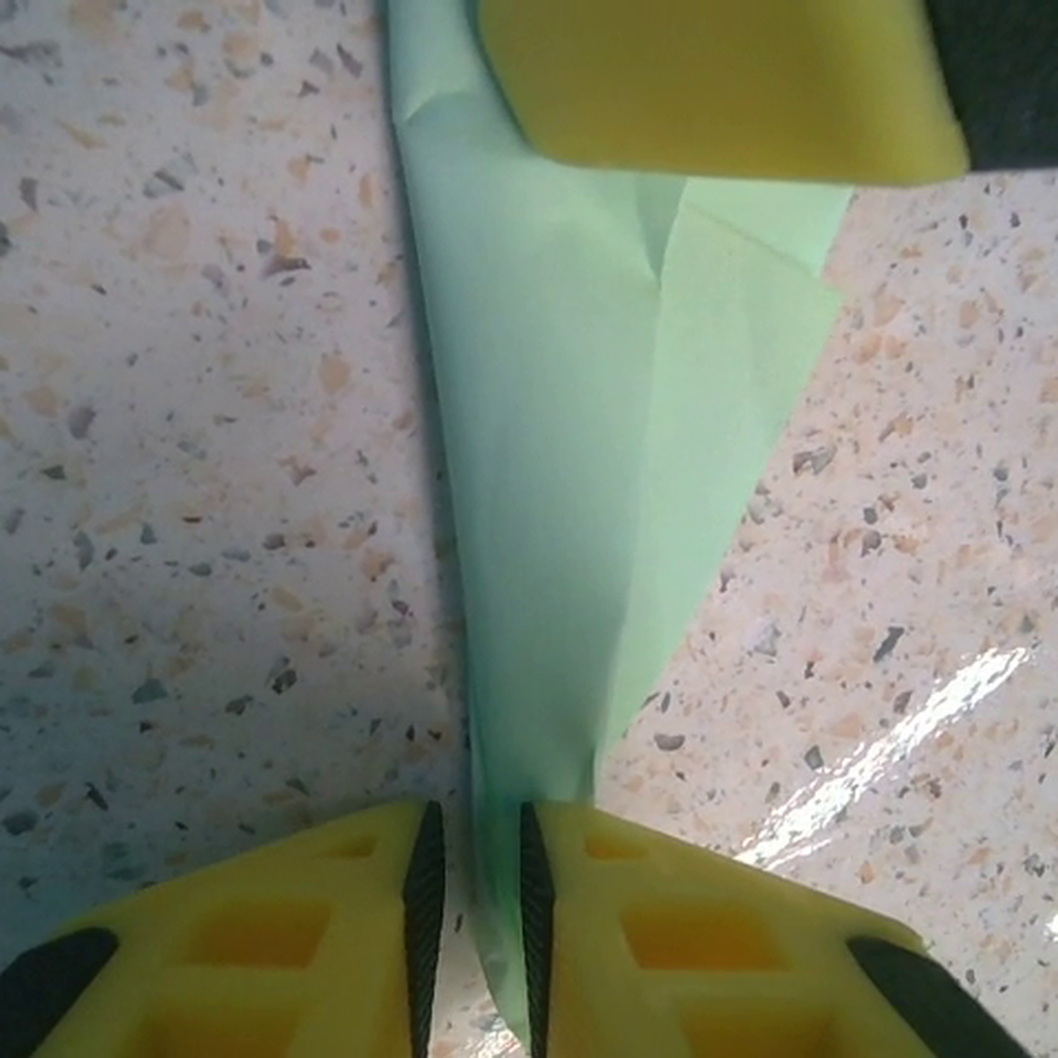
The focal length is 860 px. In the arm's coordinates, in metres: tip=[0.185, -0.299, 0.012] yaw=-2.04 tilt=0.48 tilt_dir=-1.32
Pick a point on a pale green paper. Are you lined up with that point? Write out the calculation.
Pale green paper: at (627, 320)
Spot straight below the gripper: (478, 842)
Gap right in the picture: about 0.014 m
Gap up in the picture: about 0.056 m
Picture right, in the arm's axes = (cos(yaw), sin(yaw)) = (cos(-2.04), sin(-2.04)) = (-0.452, -0.892)
Picture up, in the arm's axes = (-sin(yaw), cos(yaw)) = (0.892, -0.452)
Move = gap right * picture right + gap up * picture up = 0.014 * (-0.452, -0.892) + 0.056 * (0.892, -0.452) = (0.044, -0.038) m
Target = tip + move = (0.185, -0.299) + (0.044, -0.038) = (0.229, -0.337) m
Distance to move = sqrt(0.044^2 + (-0.038)^2) = 0.058 m
Lined up (within 0.02 m)? 0.058 >= 0.02, so no
